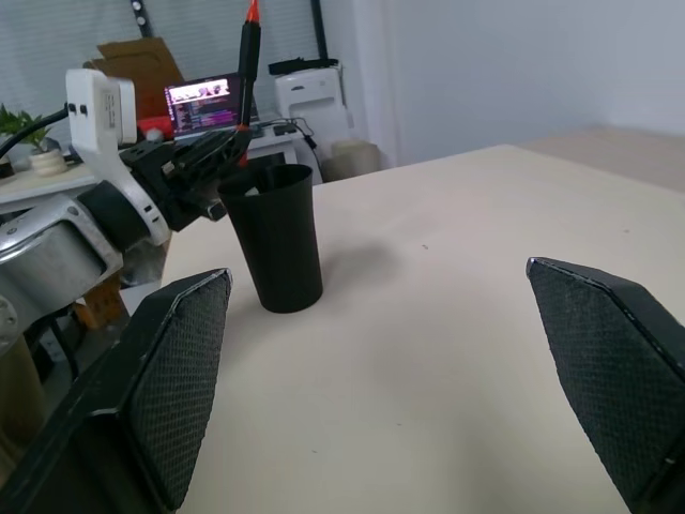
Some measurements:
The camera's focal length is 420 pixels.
(1) 50 centimetres: is the spot at (396, 436) farther than that from the camera?
Solution: no
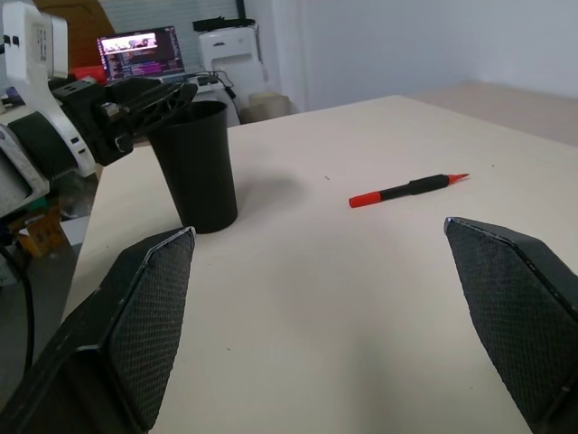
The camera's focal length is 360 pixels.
(2) 50 centimetres: is the spot at (41, 108) farther than that from the camera?
Solution: no
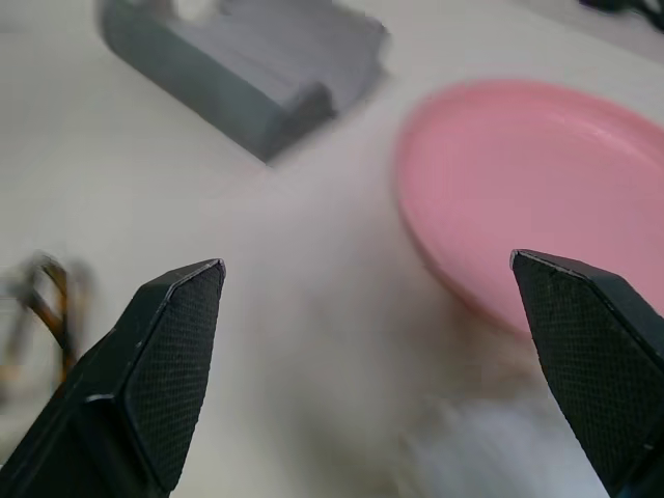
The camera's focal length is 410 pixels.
(3) 10 centimetres: is the spot at (616, 407) farther than that from the camera?
Solution: no
